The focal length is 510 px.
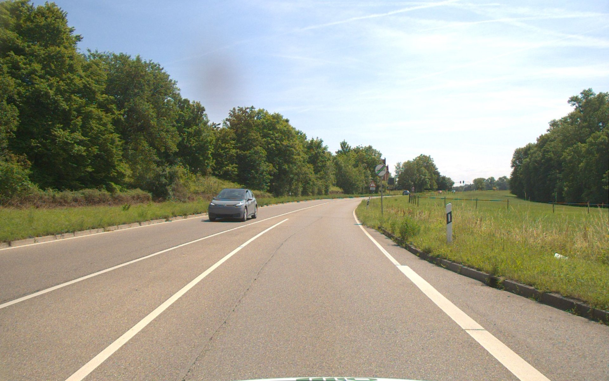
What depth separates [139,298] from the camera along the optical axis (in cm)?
727

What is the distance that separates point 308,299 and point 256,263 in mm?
3758

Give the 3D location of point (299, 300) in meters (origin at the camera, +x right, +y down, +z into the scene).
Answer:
(-0.15, 1.53, 7.26)

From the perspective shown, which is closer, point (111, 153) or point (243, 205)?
point (243, 205)

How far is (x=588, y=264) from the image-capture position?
833 centimetres

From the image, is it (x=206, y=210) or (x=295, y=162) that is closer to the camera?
(x=206, y=210)

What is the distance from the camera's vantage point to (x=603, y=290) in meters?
6.70

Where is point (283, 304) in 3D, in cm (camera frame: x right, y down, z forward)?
(-36, 152, 696)

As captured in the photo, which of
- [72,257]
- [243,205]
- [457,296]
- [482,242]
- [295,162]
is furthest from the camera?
[295,162]

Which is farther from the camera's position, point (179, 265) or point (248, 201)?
point (248, 201)

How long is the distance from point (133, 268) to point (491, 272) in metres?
6.70

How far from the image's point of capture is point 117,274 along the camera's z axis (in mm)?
9169

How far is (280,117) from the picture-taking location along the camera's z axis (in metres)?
75.8

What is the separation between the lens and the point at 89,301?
7.07 m

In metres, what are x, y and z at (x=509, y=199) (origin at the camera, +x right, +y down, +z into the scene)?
(21.41, 1.28, 54.88)

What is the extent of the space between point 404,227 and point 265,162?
58.4 metres

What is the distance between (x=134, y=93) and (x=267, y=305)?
109 feet

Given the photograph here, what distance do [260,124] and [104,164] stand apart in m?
37.5

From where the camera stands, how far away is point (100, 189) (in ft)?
114

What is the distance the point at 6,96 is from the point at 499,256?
25448 millimetres

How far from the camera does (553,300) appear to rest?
7262 mm

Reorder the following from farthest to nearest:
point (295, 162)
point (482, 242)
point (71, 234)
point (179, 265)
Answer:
point (295, 162) → point (71, 234) → point (482, 242) → point (179, 265)

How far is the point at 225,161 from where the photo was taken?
65274 millimetres
